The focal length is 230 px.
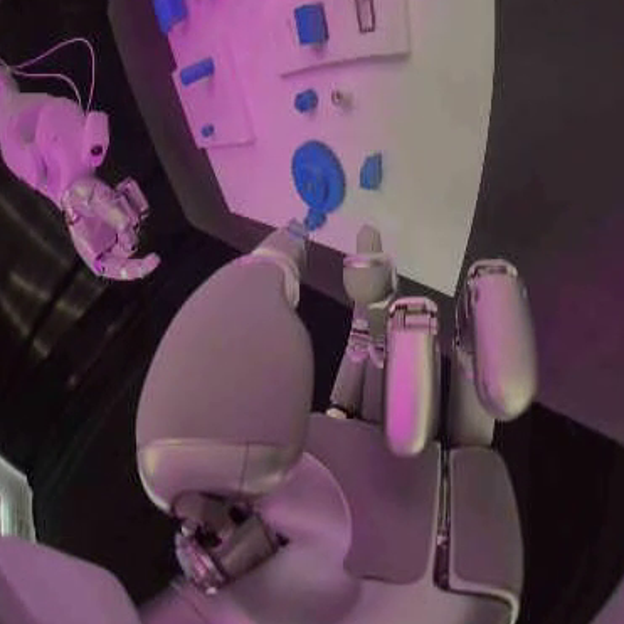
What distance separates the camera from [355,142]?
0.168 meters

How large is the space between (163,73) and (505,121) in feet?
1.548

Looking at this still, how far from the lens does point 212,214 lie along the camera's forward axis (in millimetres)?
492

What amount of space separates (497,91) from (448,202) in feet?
0.256

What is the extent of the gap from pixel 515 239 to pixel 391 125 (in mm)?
120

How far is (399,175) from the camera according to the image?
16.3 cm

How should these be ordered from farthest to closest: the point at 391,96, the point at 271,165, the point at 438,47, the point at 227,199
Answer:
1. the point at 227,199
2. the point at 271,165
3. the point at 391,96
4. the point at 438,47

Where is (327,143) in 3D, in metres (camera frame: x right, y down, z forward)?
(0.013, -0.123, 0.186)

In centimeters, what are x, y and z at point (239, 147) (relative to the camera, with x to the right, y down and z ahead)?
(-10.0, -17.6, 26.6)

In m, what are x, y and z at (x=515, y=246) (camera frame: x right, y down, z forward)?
(0.159, -0.037, 0.131)

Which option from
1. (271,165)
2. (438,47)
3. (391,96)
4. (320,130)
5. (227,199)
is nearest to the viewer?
(438,47)

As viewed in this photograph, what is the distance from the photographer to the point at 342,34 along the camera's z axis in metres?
0.106

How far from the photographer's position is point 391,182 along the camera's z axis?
0.172 metres

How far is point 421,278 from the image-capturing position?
0.215m

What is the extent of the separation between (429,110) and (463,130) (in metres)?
0.025

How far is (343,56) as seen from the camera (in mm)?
117

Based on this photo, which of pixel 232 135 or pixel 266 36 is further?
pixel 232 135

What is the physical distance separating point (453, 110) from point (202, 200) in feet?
1.764

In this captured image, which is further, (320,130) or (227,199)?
(227,199)

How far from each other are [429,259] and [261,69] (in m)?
0.220

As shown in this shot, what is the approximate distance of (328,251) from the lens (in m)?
0.300

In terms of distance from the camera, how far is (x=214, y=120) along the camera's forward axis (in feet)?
0.794

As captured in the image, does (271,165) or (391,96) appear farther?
(271,165)
